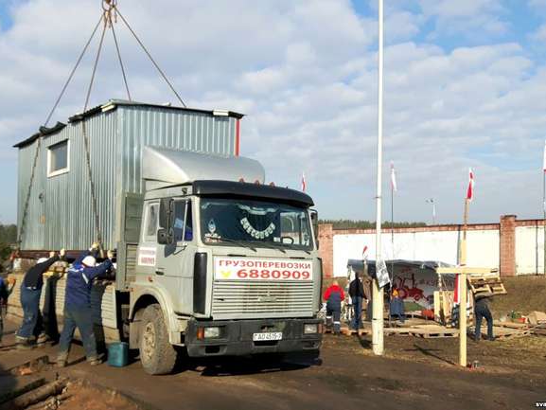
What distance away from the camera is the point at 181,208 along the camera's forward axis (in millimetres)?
8754

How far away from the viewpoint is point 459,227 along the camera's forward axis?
3018cm

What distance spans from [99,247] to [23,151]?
5.57 m

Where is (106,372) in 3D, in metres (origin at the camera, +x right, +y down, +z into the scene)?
(-2.44, 2.46, 9.19)

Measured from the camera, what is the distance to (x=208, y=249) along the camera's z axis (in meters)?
8.33

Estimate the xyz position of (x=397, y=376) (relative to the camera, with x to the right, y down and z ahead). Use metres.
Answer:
(1.92, 2.64, 9.88)

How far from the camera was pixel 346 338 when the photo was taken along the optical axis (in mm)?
15492

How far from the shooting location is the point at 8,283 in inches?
559

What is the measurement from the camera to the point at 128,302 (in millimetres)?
9965

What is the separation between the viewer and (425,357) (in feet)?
40.6

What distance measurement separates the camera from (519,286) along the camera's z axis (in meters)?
26.3

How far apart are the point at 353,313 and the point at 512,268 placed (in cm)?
1359

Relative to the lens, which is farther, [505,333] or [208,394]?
[505,333]

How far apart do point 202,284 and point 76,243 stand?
4805 mm

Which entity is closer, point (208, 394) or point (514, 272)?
point (208, 394)

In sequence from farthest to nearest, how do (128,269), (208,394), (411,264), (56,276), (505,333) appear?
(411,264) → (505,333) → (56,276) → (128,269) → (208,394)

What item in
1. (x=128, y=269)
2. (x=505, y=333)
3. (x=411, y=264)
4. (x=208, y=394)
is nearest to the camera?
(x=208, y=394)

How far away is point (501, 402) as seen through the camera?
321 inches

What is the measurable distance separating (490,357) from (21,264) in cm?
1061

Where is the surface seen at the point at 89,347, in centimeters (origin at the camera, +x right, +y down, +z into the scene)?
(-287, 223, 977)

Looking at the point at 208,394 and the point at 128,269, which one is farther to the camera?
the point at 128,269

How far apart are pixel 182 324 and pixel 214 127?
4318mm

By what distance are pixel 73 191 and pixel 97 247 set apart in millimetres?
1978
